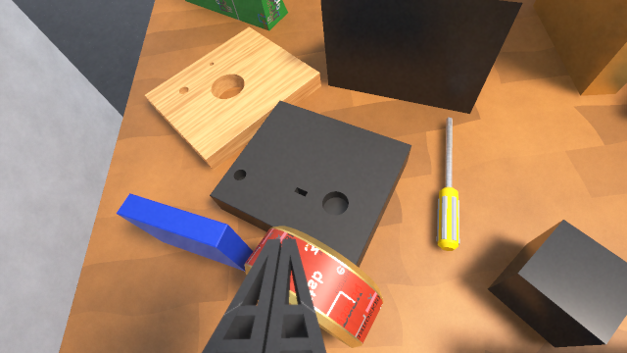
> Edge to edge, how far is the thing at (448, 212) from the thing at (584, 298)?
3.2 centimeters
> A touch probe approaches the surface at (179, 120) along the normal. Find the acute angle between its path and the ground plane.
90 degrees
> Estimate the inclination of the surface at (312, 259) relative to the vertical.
89 degrees
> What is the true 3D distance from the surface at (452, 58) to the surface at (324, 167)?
13.9 centimeters
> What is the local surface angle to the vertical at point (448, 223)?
79 degrees
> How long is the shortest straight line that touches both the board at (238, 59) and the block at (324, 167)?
0.5 centimeters
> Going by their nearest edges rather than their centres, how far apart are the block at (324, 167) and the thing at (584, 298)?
8.8 centimeters
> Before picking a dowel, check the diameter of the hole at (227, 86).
3.6 centimeters
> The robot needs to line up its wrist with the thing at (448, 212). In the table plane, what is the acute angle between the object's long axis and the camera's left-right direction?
78 degrees
